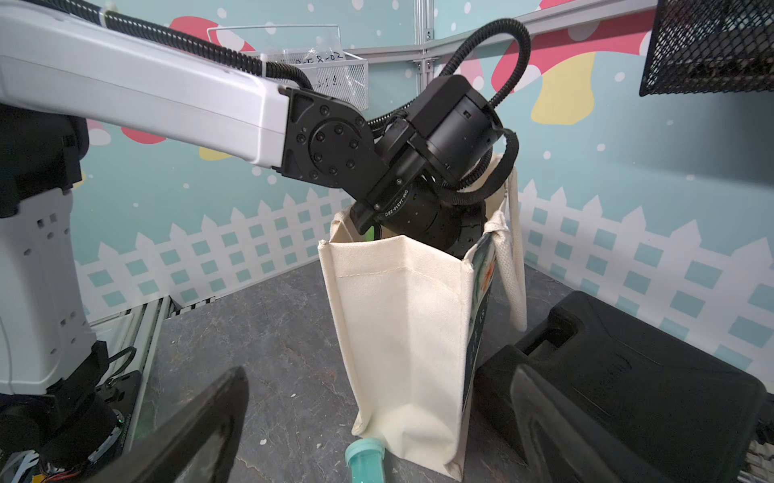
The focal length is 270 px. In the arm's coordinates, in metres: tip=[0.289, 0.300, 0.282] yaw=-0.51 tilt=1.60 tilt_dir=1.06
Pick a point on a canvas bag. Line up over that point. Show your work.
Canvas bag: pixel (406, 296)
Spot straight below the gripper: below the picture
Offset right in the picture ≈ 0.015 m
Offset up in the picture ≈ 0.125 m
Picture right, in the arm's axes = (cos(yaw), sin(yaw)) = (cos(-0.51), sin(-0.51)) = (0.873, -0.488)
Picture up, in the arm's axes = (-sin(yaw), cos(yaw)) = (0.488, 0.873)
Move = offset right · picture right + offset up · picture up = 0.015 · (0.873, -0.488) + 0.125 · (0.488, 0.873) = (0.074, 0.102) m
Target = tip + move = (0.289, 0.300) + (0.074, 0.102) = (0.363, 0.402) m
Length of the move = √(0.074² + 0.102²) = 0.126 m
Already lined up (within 0.02 m)? 0.126 ≥ 0.02, so no
